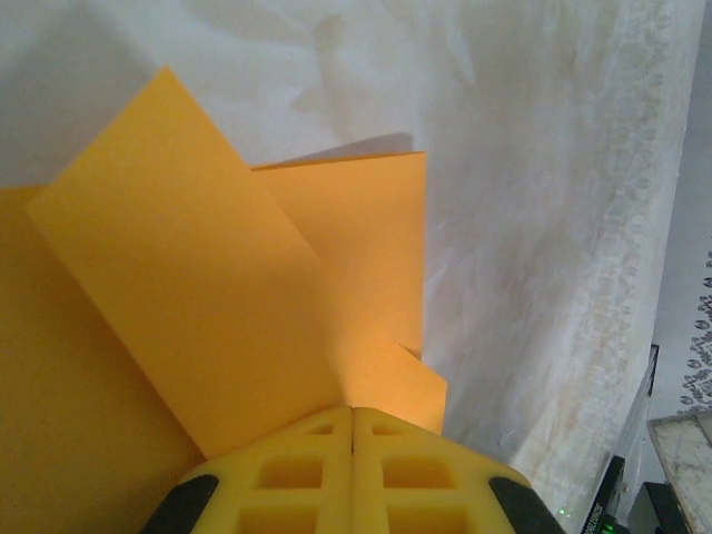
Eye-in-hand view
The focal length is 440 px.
3D dist the spot at 478,367 to the spot at 272,256	10.3 cm.
the spot at 478,475 compared to the spot at 486,213, nearer	The spot at 478,475.
distance camera to the spot at 478,367	15.0 cm.
